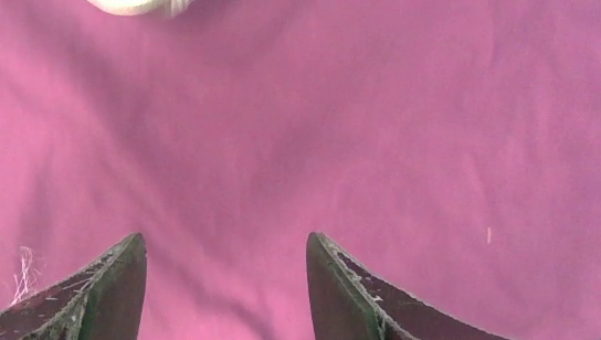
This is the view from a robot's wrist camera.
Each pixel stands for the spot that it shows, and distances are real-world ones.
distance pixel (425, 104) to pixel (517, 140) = 5.9 cm
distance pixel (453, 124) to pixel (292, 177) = 9.5 cm
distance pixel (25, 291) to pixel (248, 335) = 12.9 cm
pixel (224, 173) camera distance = 26.4 cm
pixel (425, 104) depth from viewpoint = 27.7 cm
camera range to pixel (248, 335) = 27.2 cm
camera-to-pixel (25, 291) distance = 25.1 cm
